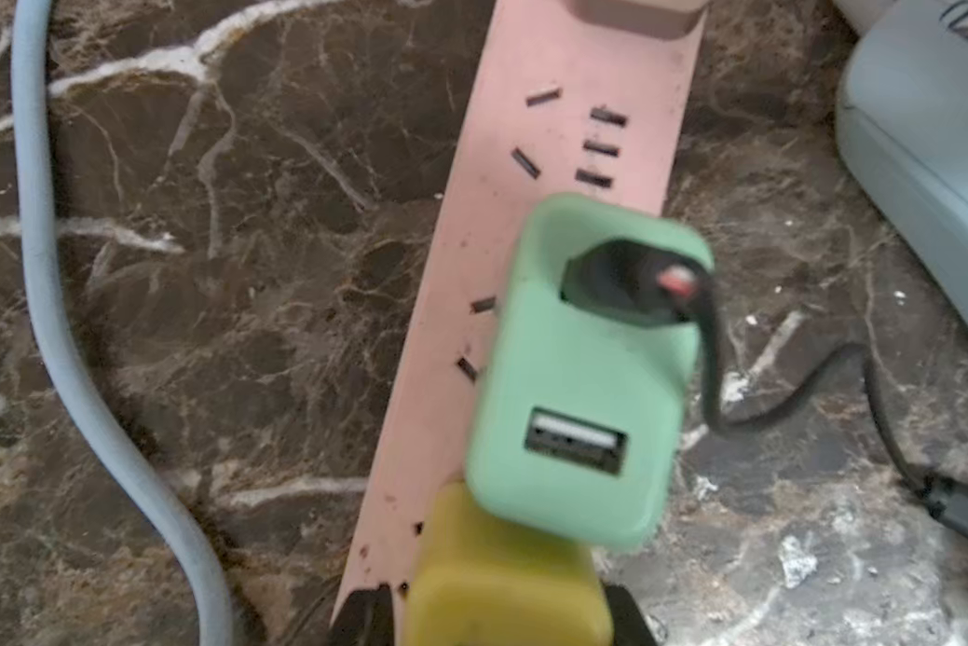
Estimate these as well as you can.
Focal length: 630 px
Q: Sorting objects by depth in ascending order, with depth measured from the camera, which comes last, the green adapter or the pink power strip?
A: The pink power strip
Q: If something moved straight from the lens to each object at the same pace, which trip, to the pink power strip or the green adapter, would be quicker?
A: The green adapter
